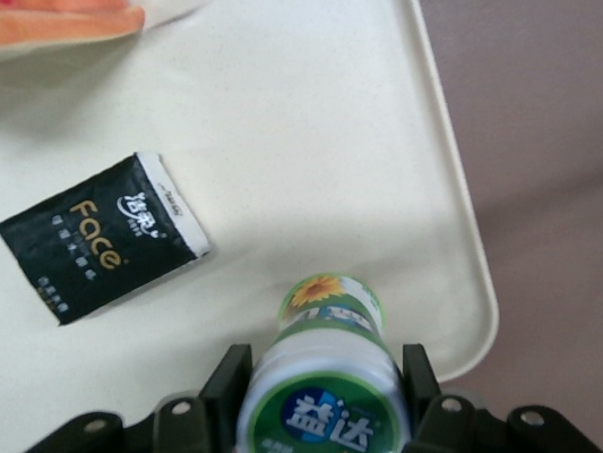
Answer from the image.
How wide is the packet from the gripper's point of view? (in meters)
=> 0.051 metres
Which is the more faraway one, the green gum or the packet?
=> the packet
How far is the tray from where the picture was taken? (in meters)
=> 0.211 metres
